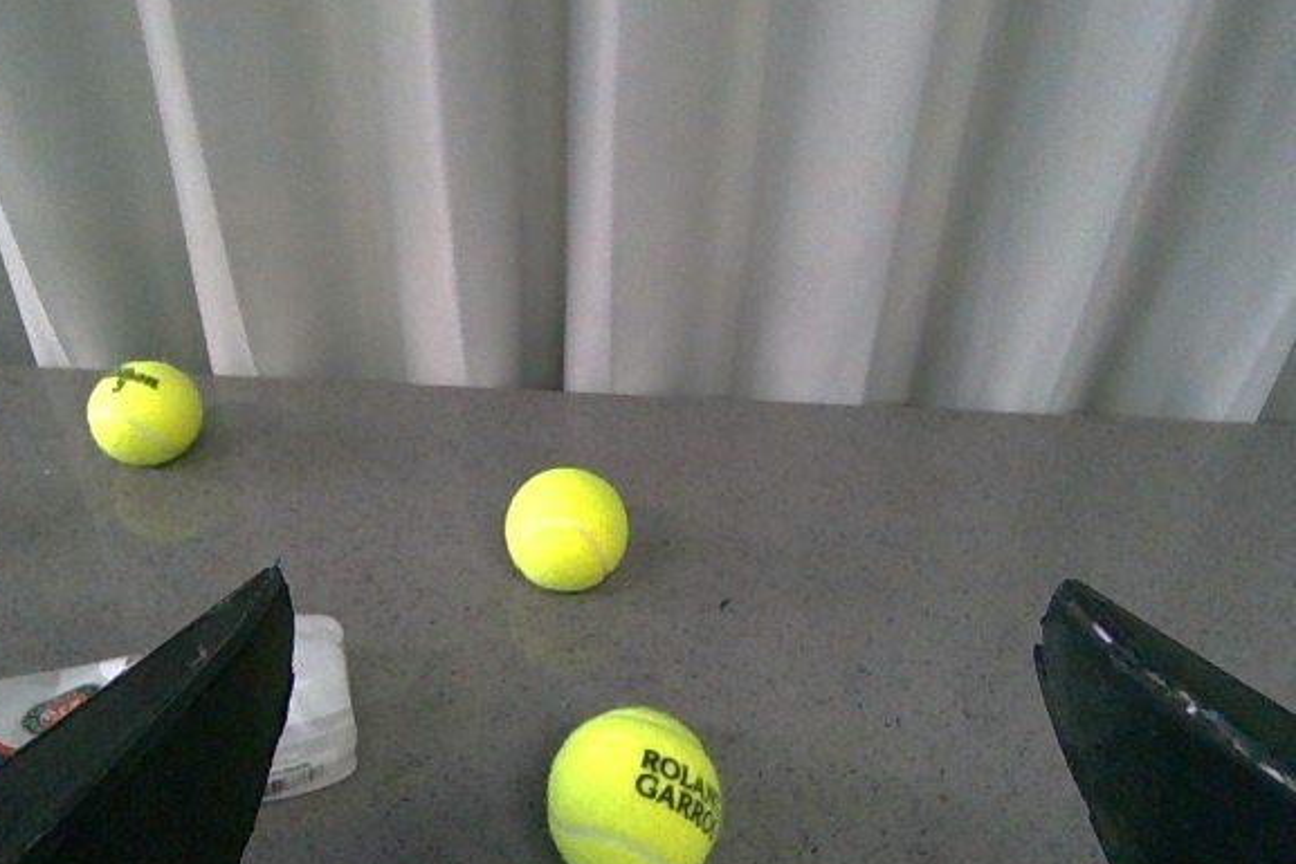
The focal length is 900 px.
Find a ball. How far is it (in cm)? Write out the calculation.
Position in the image: (634, 804)
Edges: (546, 803), (722, 803)
Apparent size = 722 - 546 = 176 px
Physical size: about 6.7 cm
Depth = focal length * physical size / apparent size = 900 * 6.7 / 176 = 34.3 cm
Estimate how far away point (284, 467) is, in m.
0.600
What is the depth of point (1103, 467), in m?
0.624
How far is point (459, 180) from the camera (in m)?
0.608
